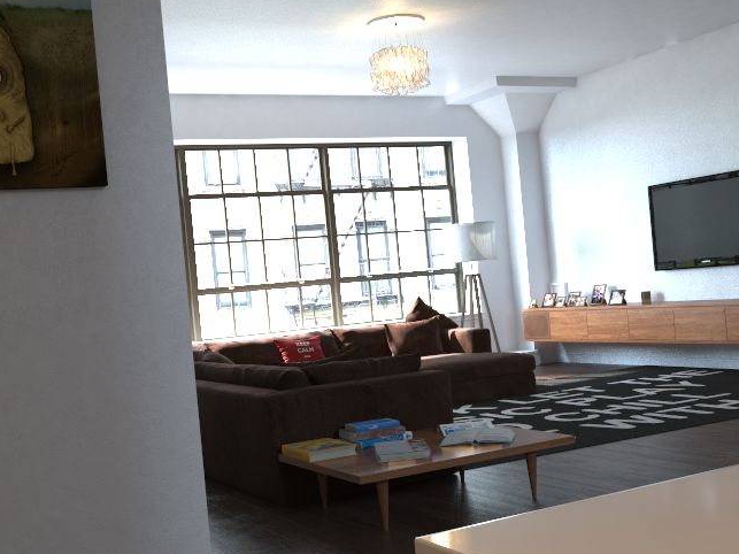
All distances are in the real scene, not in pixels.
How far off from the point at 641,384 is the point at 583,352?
7.90 ft

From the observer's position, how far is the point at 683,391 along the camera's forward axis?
778cm

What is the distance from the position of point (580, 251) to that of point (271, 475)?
6569mm

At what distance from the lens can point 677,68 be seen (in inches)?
370

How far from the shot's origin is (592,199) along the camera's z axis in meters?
10.6

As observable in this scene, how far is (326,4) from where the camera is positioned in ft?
23.2

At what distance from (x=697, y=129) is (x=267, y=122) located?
4074mm

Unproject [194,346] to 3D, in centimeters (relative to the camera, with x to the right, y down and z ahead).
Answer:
(-150, 60, 875)

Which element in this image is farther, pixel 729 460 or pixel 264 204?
pixel 264 204

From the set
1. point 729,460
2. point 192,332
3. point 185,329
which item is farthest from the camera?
point 192,332

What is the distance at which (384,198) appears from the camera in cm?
1108

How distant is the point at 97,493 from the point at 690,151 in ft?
25.9

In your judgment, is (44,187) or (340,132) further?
(340,132)

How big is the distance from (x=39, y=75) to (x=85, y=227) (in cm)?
38

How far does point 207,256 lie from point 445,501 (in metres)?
5.88

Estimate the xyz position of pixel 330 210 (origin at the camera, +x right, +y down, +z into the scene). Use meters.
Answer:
(-0.41, -0.69, 10.72)

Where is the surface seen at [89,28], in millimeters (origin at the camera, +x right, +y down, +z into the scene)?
(-690, -612, 2530)

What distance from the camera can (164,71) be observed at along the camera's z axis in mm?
2647

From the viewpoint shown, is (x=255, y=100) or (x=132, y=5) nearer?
(x=132, y=5)

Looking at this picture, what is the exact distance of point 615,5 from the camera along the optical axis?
780cm

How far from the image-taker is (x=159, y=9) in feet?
8.68

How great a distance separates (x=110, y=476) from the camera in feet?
8.30

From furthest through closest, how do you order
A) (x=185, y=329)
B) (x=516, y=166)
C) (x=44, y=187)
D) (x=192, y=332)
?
(x=516, y=166) → (x=192, y=332) → (x=185, y=329) → (x=44, y=187)
